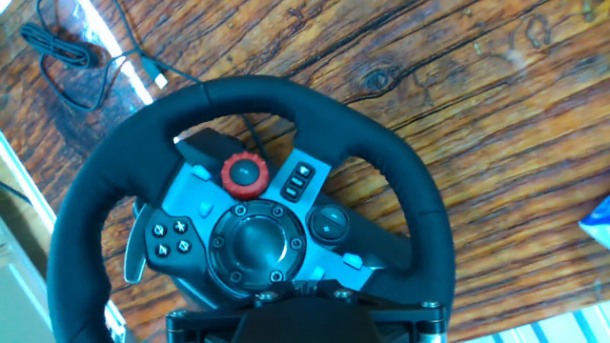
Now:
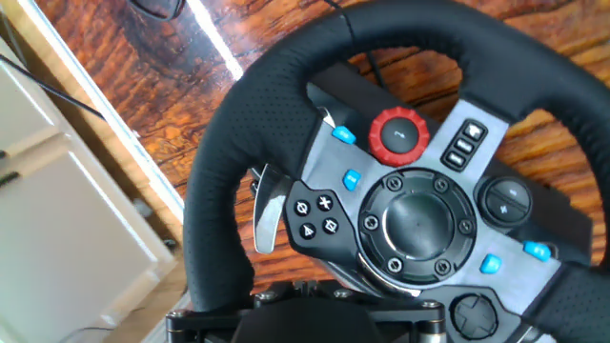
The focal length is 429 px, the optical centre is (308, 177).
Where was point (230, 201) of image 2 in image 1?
[97, 224]
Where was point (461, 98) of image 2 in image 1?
[295, 147]
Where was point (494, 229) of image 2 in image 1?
[321, 246]
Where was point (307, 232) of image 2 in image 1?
[161, 251]
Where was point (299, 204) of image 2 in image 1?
[157, 227]
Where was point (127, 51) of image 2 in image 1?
[55, 138]
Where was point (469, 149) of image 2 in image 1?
[300, 184]
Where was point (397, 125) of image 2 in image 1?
[243, 164]
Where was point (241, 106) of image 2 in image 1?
[114, 146]
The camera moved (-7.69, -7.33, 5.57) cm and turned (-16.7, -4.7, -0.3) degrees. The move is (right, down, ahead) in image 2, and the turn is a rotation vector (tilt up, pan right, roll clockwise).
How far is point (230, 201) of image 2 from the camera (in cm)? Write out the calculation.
In image 1: (97, 224)
Lens distortion: small
With the camera's turn undone = (97, 224) rotated by (16.7, 4.7, 0.3) degrees = (137, 97)
Parallax in y = 97 − 201 = -104 px
Pixels from centre = 97 − 177 = -80 px
Depth = (focal length × move down − pixels from centre × move ahead) / parallax = (429 × (-7.33) − (-80) × 5.57) / (-104) = (-3144.57 − (-445.6)) / (-104) = -2698.97 / (-104) = 26.0 cm
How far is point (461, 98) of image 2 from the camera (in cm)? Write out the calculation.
In image 1: (295, 147)
Lens distortion: small
With the camera's turn undone = (295, 147) rotated by (16.7, 4.7, 0.3) degrees = (331, 15)
Parallax in x = 331 − 461 = -130 px
Pixels from centre = 331 − 308 = 23 px
Depth = (focal length × move right − pixels from centre × move ahead) / parallax = (429 × (-7.69) − 23 × 5.57) / (-130) = (-3299.01 − 128.11) / (-130) = -3427.12 / (-130) = 26.4 cm
